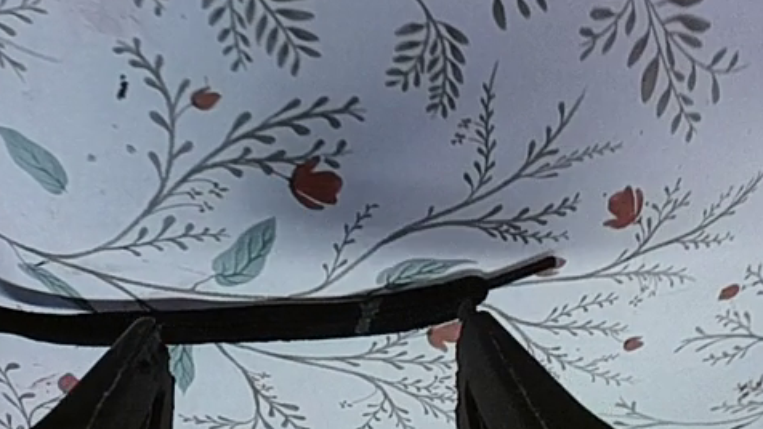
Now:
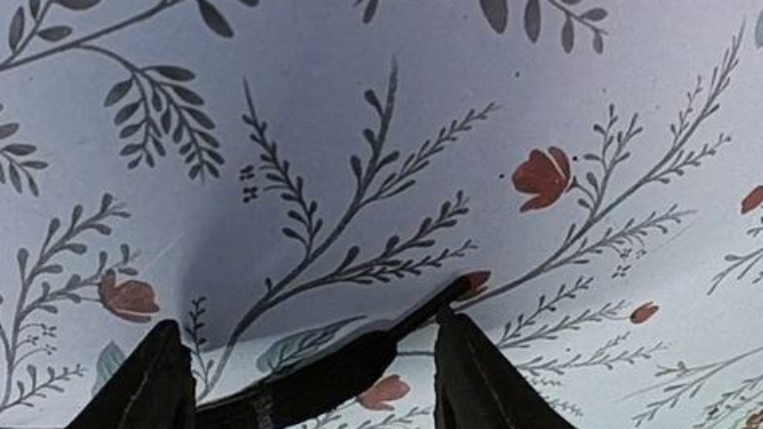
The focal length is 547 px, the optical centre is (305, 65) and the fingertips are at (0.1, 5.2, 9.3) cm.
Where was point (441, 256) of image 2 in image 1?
[545, 235]
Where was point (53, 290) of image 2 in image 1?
[251, 156]
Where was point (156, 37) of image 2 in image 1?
[456, 6]
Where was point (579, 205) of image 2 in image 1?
[635, 237]
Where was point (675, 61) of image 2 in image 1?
[723, 169]
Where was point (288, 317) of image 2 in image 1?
[424, 243]
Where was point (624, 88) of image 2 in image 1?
[690, 172]
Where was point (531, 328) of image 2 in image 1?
[566, 319]
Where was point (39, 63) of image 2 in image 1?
out of view
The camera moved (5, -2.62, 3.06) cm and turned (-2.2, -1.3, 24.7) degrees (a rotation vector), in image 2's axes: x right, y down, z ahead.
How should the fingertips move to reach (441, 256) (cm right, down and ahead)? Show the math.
Same point in image 1: (545, 235)
Lens distortion: too large to triangulate
Depth ≈ 9.3 cm
Right of the camera ≈ 2.5 cm
Down from the camera ≈ 3.5 cm
Offset = (right, down, depth) - fingertips = (2.5, 3.5, 9.3) - (0.1, 5.2, 9.3) = (2.4, -1.7, 0.0) cm
If I closed now, would that point be between the fingertips? maybe
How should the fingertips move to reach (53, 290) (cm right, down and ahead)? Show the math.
Same point in image 1: (251, 156)
Lens distortion: too large to triangulate
Depth ≈ 9.6 cm
Right of the camera ≈ -5.1 cm
Down from the camera ≈ 4.5 cm
Offset = (right, down, depth) - fingertips = (-5.1, 4.5, 9.6) - (0.1, 5.2, 9.3) = (-5.2, -0.7, 0.3) cm
If I closed now, would that point be between the fingertips? no
